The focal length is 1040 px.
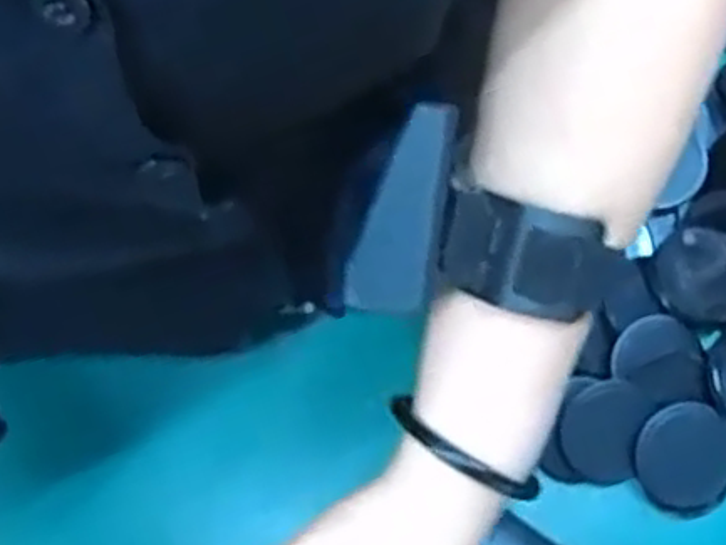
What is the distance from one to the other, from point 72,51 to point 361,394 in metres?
0.342

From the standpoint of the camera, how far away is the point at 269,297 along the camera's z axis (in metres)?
0.453

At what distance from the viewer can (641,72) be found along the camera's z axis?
0.328 meters

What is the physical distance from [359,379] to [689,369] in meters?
0.168

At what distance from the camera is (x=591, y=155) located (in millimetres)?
333

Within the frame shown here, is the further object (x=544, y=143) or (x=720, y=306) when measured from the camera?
(x=720, y=306)

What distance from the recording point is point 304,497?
0.529 m

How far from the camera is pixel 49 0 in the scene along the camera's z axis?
0.211 meters

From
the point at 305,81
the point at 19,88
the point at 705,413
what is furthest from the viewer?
the point at 705,413

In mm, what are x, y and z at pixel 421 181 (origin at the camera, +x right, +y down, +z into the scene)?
(19, -29, 333)

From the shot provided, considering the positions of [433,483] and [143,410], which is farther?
[143,410]

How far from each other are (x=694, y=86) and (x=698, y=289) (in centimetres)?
21.5

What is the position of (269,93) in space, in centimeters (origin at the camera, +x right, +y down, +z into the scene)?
(-2.2, -4.3, 25.3)

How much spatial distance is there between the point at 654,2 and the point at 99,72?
7.09 inches

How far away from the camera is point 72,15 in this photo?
0.700 ft

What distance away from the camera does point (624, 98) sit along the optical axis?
0.330 m

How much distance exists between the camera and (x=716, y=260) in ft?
1.695

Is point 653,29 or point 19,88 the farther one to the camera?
point 653,29

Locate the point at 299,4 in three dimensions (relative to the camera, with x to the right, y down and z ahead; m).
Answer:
(-0.014, -0.058, 0.230)

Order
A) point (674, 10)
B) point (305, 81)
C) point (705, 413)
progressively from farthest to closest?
1. point (705, 413)
2. point (674, 10)
3. point (305, 81)

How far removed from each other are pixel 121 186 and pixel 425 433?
0.140m

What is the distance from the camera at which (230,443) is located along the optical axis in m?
0.538
